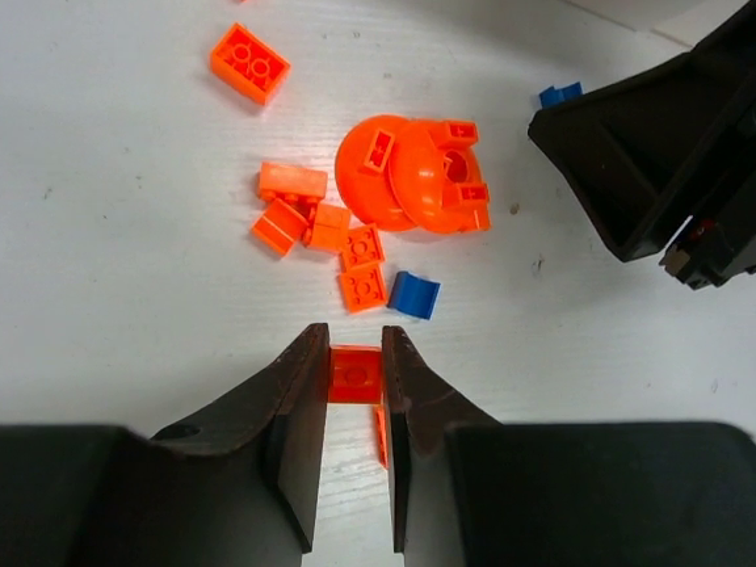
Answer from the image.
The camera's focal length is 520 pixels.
[request] Which way does the orange square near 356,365 need to move relative to the camera to reach the blue brick near 414,293, farther or closer?
[reply] Farther.
[request] Is the blue brick near 414,293 narrower than 4 centimeters or not? Answer yes or no.
[reply] Yes.
